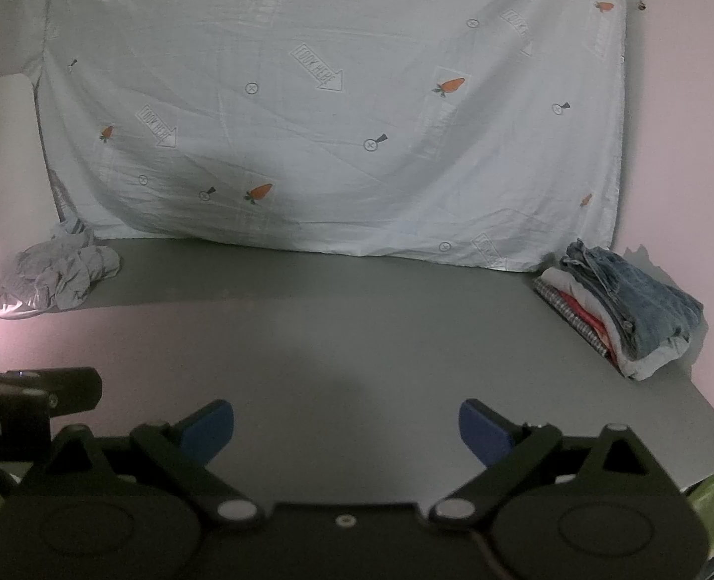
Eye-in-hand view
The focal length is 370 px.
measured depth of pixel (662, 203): 622 mm
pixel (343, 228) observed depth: 814 mm
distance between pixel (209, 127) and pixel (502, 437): 820 mm
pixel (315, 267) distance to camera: 797 mm
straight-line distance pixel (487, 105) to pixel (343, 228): 420 mm
